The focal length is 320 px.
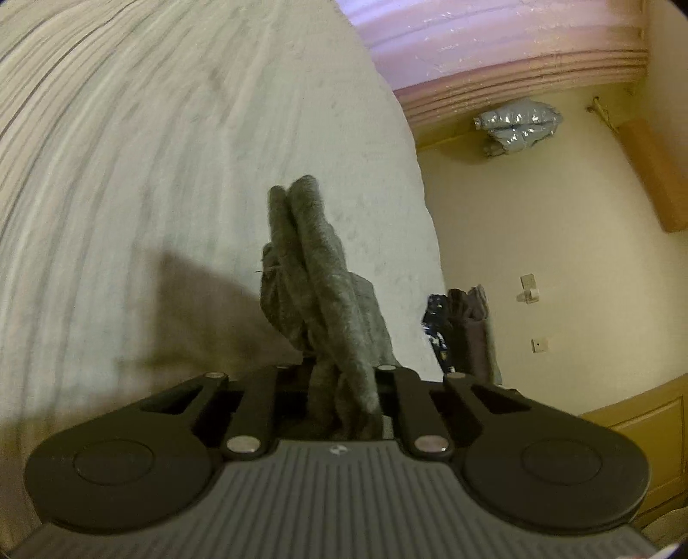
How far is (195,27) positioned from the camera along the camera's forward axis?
8.59 inches

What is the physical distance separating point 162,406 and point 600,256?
2363 millimetres

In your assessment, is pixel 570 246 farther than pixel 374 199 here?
Yes

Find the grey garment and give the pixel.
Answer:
[318, 275]

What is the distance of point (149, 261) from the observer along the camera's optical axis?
15.6 centimetres

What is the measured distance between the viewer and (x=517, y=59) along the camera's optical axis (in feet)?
5.11

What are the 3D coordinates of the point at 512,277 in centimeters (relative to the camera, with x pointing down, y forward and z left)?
(-3.1, 184.0, -108.9)

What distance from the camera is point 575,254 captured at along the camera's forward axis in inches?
66.92

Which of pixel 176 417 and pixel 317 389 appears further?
pixel 317 389

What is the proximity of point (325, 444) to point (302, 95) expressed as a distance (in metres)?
0.48

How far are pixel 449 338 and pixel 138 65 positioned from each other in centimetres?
89.4

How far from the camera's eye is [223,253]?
0.22 meters

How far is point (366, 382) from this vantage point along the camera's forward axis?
3.76 inches

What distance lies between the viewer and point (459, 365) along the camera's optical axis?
877mm

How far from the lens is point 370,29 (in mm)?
1379

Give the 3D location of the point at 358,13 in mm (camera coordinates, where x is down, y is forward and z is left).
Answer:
(-1448, 1279, -96)

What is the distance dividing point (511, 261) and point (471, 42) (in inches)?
57.15

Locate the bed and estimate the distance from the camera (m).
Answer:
(129, 172), 0.151 m

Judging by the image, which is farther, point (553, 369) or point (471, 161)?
point (471, 161)
